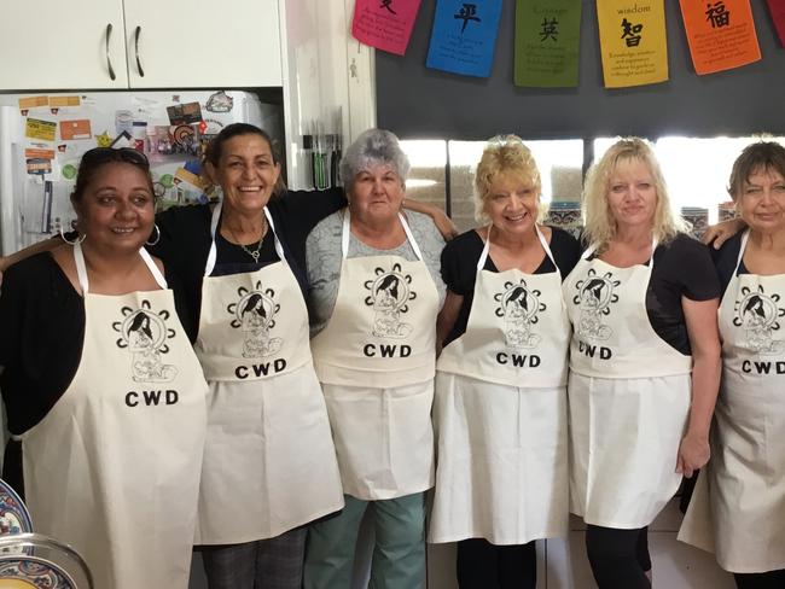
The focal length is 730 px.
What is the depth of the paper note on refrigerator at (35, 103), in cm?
179.5
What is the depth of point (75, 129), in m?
1.792
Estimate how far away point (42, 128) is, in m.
1.784
